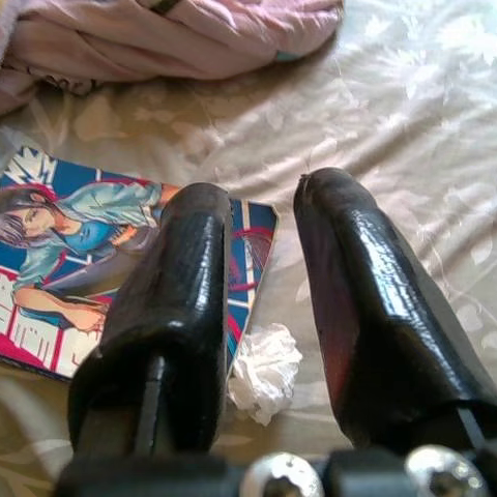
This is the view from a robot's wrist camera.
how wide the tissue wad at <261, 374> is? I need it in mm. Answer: Around 39 millimeters across.
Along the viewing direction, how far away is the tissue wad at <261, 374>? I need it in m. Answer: That's 0.25 meters.
